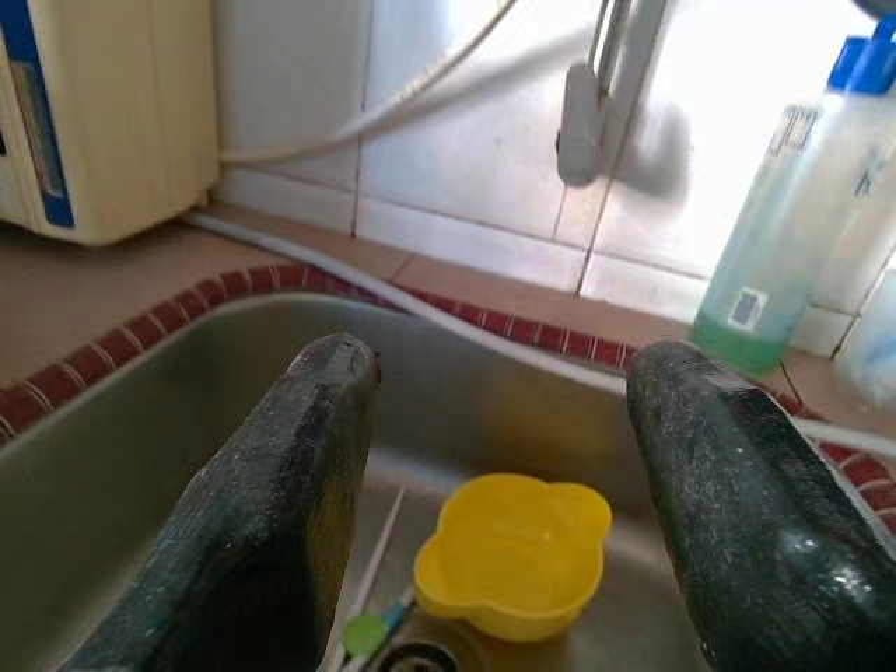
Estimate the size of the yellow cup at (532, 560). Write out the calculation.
True size ≈ 11.0 cm
Endpoints: (426, 542), (601, 572)
Apparent size = √((601 − 426)² + (572 − 542)²) = 178 px
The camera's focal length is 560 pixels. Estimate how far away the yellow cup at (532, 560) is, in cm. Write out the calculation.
Distance = focal length × true size / apparent size = 560 × 11.0 / 178 = 34.6 cm
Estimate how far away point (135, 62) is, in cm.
32.7
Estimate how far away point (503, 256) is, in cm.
44.9
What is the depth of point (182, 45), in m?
0.37
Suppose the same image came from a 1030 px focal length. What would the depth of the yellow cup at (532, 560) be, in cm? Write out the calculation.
Distance = focal length × true size / apparent size = 1030 × 11.0 / 178 = 63.7 cm
